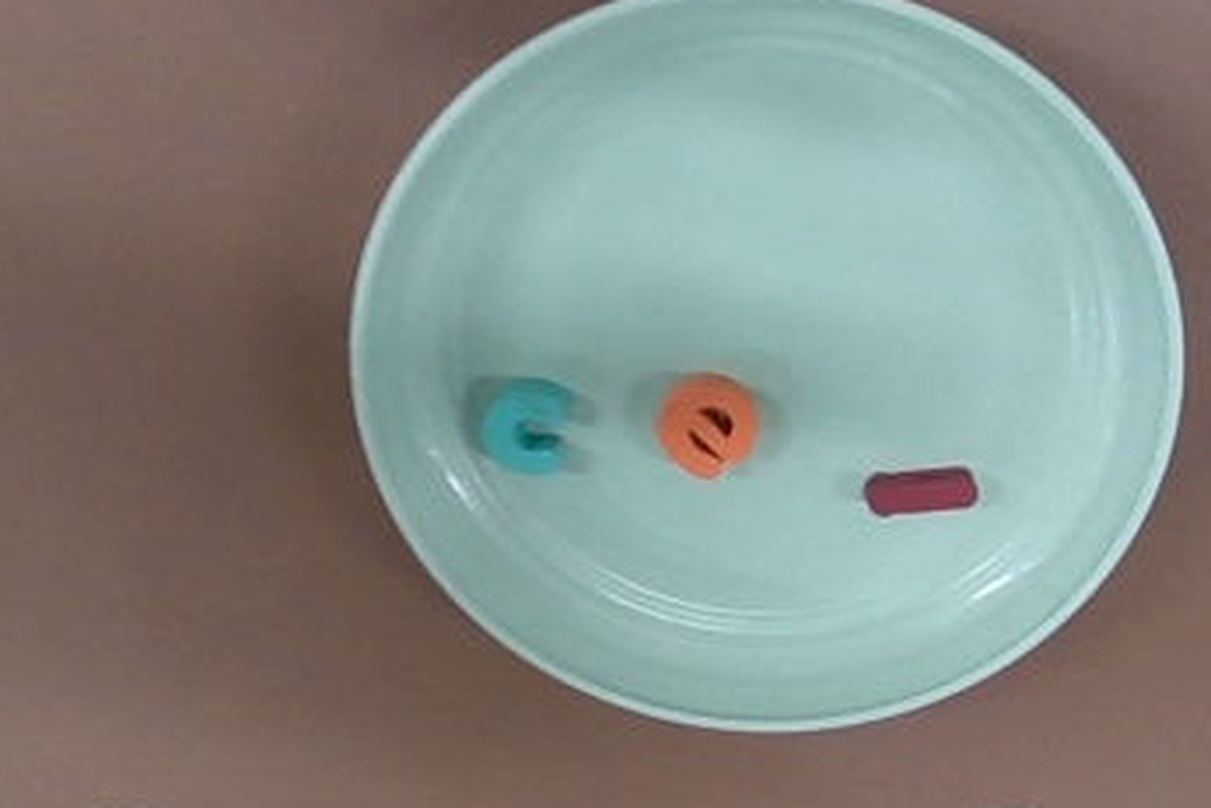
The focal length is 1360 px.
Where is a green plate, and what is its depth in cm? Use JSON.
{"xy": [796, 190], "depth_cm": 32.6}
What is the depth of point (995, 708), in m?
0.386
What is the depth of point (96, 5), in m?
0.325
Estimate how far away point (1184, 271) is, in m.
0.332
